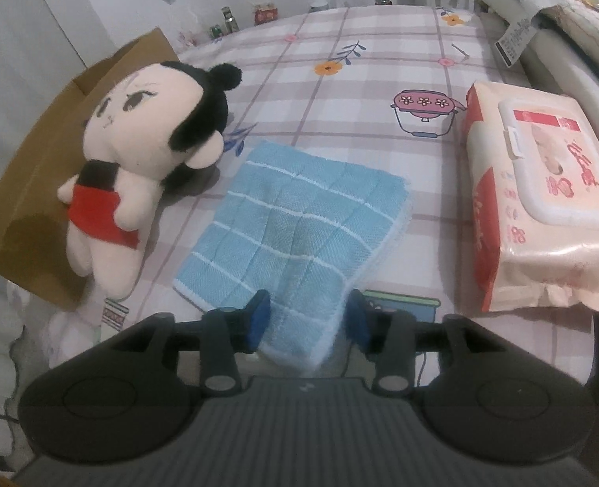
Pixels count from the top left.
Which one is farther, camera-wise: point (142, 328) or point (335, 118)?

point (335, 118)

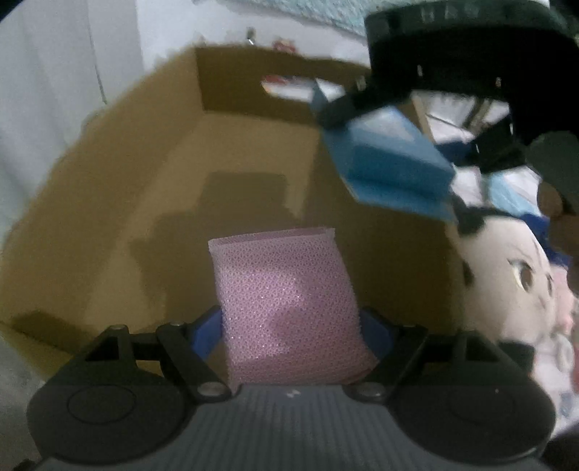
Which one is farther, camera-wise: point (428, 103) or point (182, 205)?

point (428, 103)

